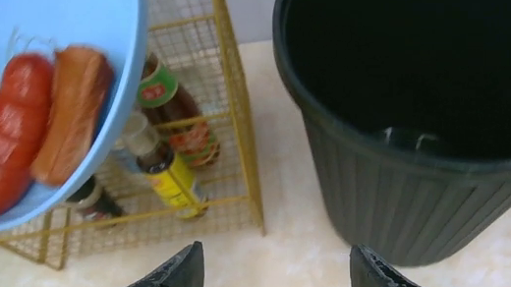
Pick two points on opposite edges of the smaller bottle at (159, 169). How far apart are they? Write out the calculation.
Real size ≈ 3.4 cm
Opposite edges: (148, 178), (177, 156)
Apparent size = √((177 - 148)² + (178 - 156)²) = 36 px
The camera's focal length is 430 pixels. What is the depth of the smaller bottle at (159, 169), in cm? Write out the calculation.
Distance from the camera = focal length · real size / apparent size = 430 · 3.4 / 36 = 40.6 cm
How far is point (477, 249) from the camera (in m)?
0.471
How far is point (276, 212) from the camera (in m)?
0.515
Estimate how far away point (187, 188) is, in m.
0.428
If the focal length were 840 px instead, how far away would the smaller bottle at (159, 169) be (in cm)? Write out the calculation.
Distance from the camera = focal length · real size / apparent size = 840 · 3.4 / 36 = 79.3 cm
